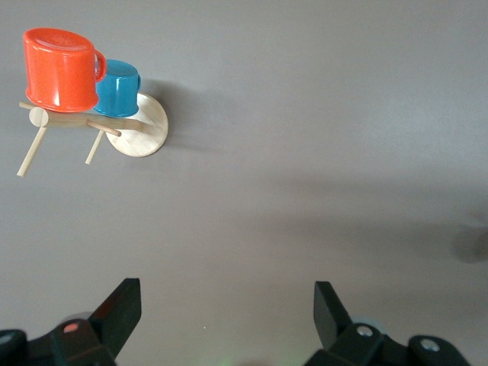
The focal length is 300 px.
**Question:** Which way does the mug rack at pixel (138, 136) travel if it's shoved outward, away from the photo's middle, left or right?
**Answer:** Left

**Question:** Facing the same way as the lens, would the orange mug be off to your left or right?
**Answer:** Left

**Question:** Hooking the orange mug and towing it leftward across the picture would take it which way, away from the centre or toward the centre?
**Answer:** Away from the centre

